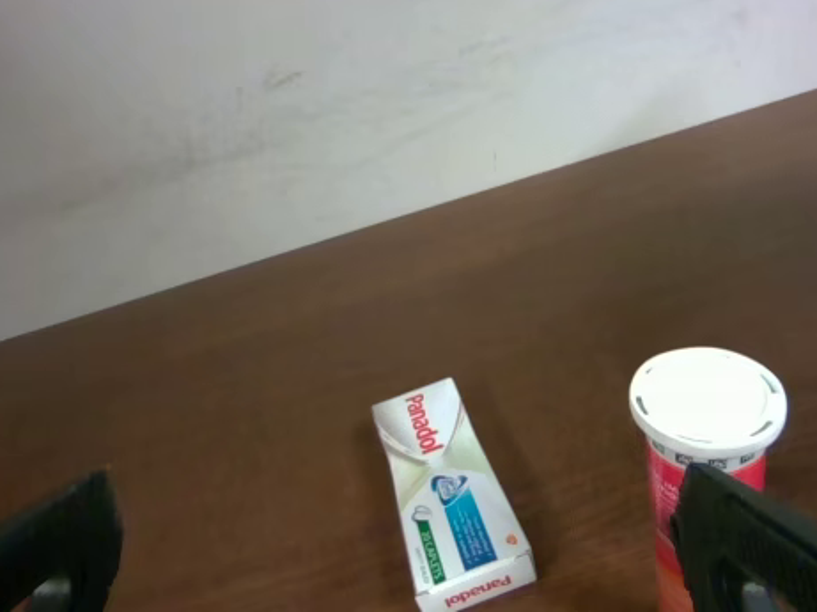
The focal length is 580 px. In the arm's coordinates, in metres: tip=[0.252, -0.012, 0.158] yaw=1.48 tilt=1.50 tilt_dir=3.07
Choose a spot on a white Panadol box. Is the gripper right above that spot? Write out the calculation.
White Panadol box: pixel (443, 495)
Going straight down, the gripper lands: below the image
Error right in the image ~ -0.019 m
Error up in the image ~ 0.121 m
Image right, in the arm's axes = (cos(yaw), sin(yaw)) = (cos(1.48), sin(1.48)) = (0.091, 0.996)
Image up, in the arm's axes = (-sin(yaw), cos(yaw)) = (-0.996, 0.091)
Move = error right * image right + error up * image up = -0.019 * (0.091, 0.996) + 0.121 * (-0.996, 0.091) = (-0.122, -0.008) m
Goal = tip + move = (0.252, -0.012) + (-0.122, -0.008) = (0.130, -0.020) m
Length of the move = sqrt((-0.122)**2 + (-0.008)**2) = 0.122 m
Lined up (within 0.02 m)? 0.122 >= 0.02, so no
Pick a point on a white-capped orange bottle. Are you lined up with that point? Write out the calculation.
White-capped orange bottle: pixel (706, 439)
Going straight down, the gripper lands: below the image
Error right in the image ~ 0.064 m
Error up in the image ~ 0.035 m
Image right, in the arm's axes = (cos(yaw), sin(yaw)) = (cos(1.48), sin(1.48)) = (0.091, 0.996)
Image up, in the arm's axes = (-sin(yaw), cos(yaw)) = (-0.996, 0.091)
Move = error right * image right + error up * image up = 0.064 * (0.091, 0.996) + 0.035 * (-0.996, 0.091) = (-0.029, 0.067) m
Goal = tip + move = (0.252, -0.012) + (-0.029, 0.067) = (0.223, 0.055) m
Length of the move = sqrt((-0.029)**2 + 0.067**2) = 0.073 m
Lined up (within 0.02 m)? 0.073 >= 0.02, so no
